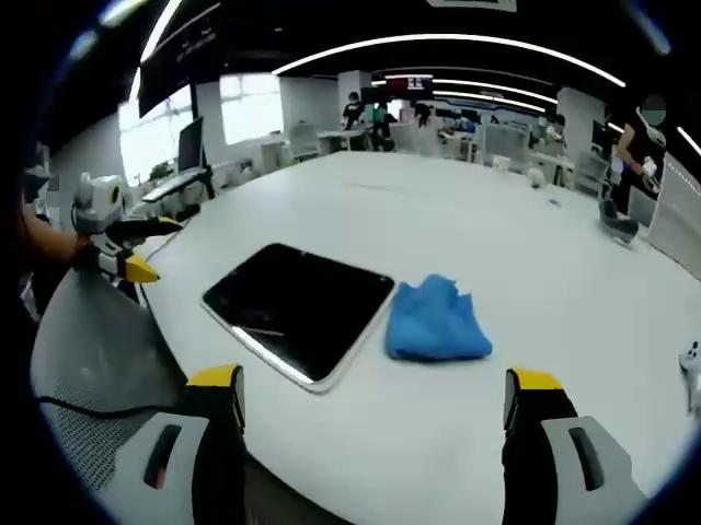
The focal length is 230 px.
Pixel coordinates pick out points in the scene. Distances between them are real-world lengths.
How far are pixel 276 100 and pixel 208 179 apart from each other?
5.566 m

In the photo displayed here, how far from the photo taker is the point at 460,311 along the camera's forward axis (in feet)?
0.702

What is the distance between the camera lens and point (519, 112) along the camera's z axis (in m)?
3.564

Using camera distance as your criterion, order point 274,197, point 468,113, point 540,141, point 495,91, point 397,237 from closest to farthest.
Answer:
1. point 397,237
2. point 274,197
3. point 540,141
4. point 495,91
5. point 468,113

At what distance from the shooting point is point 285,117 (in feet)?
16.064

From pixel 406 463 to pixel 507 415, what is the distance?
0.315 ft

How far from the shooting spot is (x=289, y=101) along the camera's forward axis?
476.6cm

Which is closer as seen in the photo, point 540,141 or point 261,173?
point 540,141

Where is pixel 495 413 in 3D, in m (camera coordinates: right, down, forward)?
(0.108, 0.120, 0.138)

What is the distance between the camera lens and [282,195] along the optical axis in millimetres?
613

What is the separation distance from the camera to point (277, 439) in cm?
13.4

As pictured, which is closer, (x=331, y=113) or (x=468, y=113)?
(x=468, y=113)

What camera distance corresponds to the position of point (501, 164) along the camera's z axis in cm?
75.5

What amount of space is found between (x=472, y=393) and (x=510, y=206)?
1.719ft

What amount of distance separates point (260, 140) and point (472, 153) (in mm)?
4747

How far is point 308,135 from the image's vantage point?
351.4cm

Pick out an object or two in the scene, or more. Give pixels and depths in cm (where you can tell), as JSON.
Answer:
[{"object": "table", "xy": [461, 218], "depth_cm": 43.2}, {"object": "cloth", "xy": [439, 319], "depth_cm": 19.6}, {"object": "mirror", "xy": [297, 308]}]

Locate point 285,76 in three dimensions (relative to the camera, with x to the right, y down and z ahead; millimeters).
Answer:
(-2107, -5115, 4294)
